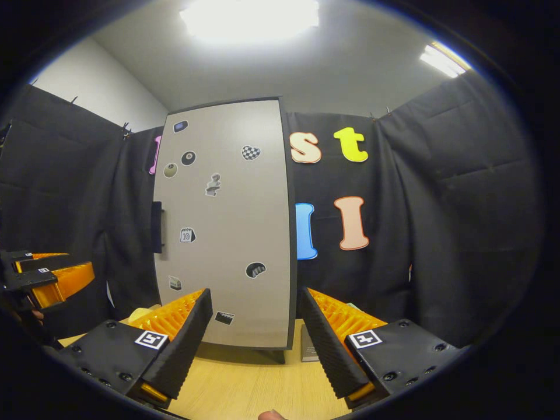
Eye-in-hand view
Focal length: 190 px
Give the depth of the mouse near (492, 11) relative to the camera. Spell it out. can't see any mouse
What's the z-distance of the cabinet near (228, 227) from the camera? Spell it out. twelve inches
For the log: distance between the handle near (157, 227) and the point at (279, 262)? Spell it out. ten inches
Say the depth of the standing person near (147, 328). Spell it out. not in the image
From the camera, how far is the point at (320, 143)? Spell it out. forty-one inches
